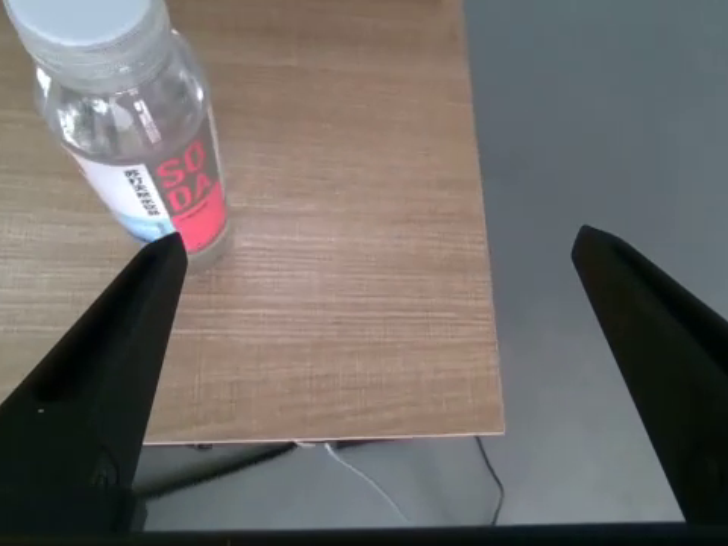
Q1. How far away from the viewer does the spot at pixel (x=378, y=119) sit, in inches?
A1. The spot at pixel (x=378, y=119) sits about 14.9 in away.

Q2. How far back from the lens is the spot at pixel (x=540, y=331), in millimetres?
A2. Depth: 1171 mm.

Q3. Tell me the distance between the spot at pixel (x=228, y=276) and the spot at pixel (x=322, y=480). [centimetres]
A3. Approximately 80.0 cm.

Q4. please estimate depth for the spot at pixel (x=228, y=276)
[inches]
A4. Around 12.8 in.

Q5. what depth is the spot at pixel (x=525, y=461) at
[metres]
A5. Estimated at 1.098 m.

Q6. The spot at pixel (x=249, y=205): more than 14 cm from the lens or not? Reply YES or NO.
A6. YES

